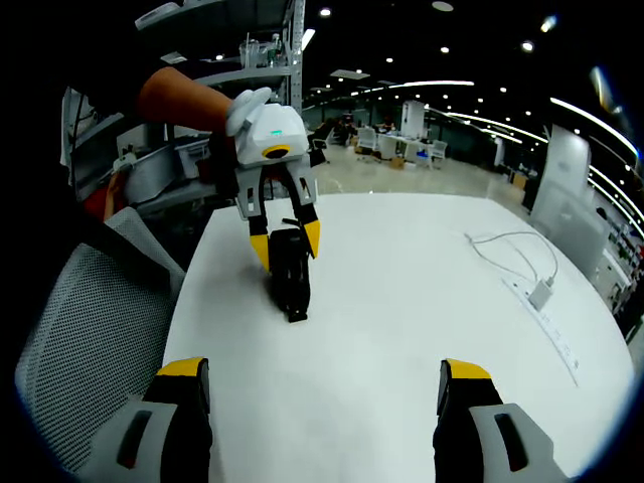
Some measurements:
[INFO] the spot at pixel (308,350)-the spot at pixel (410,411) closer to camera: spot at pixel (410,411)
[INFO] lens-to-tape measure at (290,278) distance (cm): 24
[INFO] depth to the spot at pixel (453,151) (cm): 434
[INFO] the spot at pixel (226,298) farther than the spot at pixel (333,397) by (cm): 10
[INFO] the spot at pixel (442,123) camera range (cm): 413
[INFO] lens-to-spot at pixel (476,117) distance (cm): 348
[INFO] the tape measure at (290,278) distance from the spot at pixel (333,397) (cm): 14
